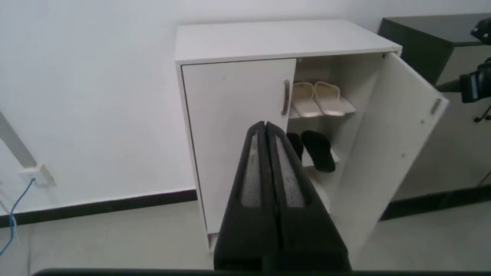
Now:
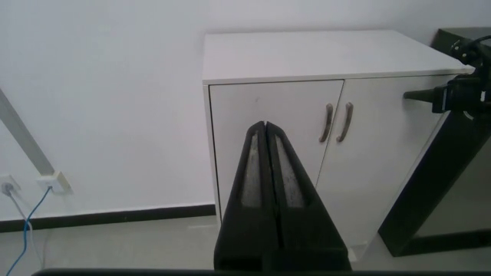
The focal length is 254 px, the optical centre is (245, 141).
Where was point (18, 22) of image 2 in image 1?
out of view
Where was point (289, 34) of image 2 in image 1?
[253, 24]
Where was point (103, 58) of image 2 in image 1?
[83, 50]
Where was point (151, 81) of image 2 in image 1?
[129, 71]
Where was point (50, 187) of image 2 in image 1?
[33, 179]
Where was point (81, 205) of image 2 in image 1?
[65, 197]
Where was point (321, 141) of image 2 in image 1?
[282, 114]
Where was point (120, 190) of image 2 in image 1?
[104, 180]
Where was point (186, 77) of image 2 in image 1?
[162, 66]
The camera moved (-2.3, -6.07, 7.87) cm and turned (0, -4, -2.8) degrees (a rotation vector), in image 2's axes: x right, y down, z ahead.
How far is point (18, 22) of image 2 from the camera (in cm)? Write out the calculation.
Same point in image 1: out of view, so can't triangulate
Estimated depth ≈ 60.2 cm
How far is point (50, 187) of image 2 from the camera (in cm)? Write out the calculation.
Same point in image 1: (33, 179)
Lens distortion: small
Corrected for the turn = (33, 179) rotated by (0, 4, 2.8) degrees = (60, 168)
Shift in y = 168 − 187 = -19 px
Pixels from centre = 168 − 141 = 27 px
Depth = (focal length × move down − pixels from centre × move ahead) ÷ shift = (254 × (-6.07) − 27 × 7.87) ÷ (-19) = (-1541.78 − 212.49) ÷ (-19) = -1754.27 ÷ (-19) = 92.3 cm
